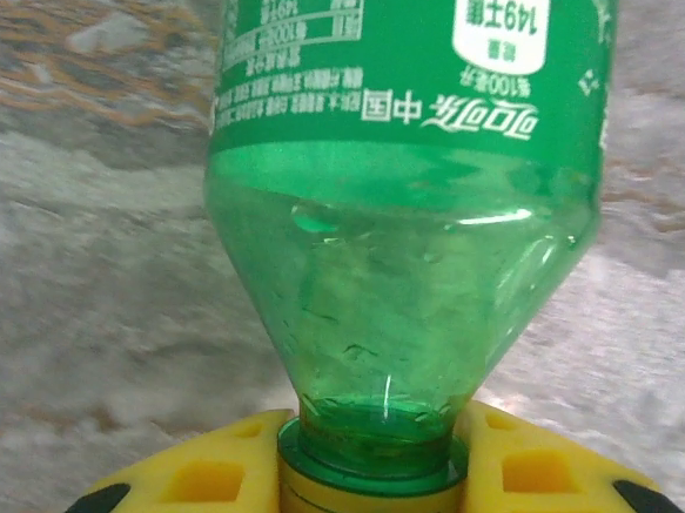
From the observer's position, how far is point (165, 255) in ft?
0.355

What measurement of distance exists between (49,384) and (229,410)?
3.9 cm

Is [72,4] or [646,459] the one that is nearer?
[72,4]

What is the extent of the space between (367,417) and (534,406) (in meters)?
0.100

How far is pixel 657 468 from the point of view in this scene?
161mm

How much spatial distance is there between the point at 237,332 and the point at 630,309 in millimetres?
136

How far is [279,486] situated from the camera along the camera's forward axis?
6.8 centimetres

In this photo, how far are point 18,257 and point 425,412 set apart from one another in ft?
0.293

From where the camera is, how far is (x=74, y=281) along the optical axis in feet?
0.334

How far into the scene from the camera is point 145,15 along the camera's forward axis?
0.109 m

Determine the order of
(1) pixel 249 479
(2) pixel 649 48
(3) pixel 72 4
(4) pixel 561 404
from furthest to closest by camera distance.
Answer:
(2) pixel 649 48 → (4) pixel 561 404 → (3) pixel 72 4 → (1) pixel 249 479

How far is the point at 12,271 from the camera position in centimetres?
9.8

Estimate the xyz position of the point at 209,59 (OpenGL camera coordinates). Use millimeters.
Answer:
(-32, 48, -113)

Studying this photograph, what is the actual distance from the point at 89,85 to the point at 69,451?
0.080 meters

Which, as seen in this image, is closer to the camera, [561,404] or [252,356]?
[252,356]

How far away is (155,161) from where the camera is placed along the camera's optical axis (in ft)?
0.355

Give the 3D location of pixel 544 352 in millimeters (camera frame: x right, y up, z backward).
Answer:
(65, -31, -145)

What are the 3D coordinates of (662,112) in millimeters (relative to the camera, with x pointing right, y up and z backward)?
(120, 54, -168)

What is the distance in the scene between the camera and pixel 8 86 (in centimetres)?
9.9

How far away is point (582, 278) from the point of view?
15.1 cm

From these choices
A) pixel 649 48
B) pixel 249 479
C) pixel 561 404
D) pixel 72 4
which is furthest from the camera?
pixel 649 48

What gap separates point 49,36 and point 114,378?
0.076 m

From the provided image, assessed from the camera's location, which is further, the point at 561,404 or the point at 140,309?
the point at 561,404
